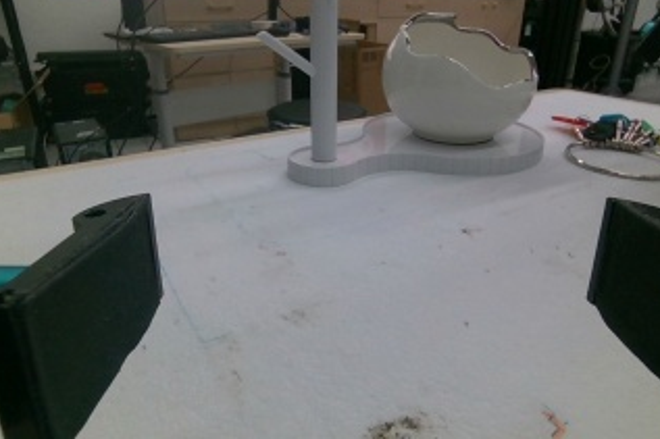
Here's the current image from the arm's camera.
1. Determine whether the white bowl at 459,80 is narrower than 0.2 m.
Yes.
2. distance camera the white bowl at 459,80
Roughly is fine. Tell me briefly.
Roughly 0.36 m.
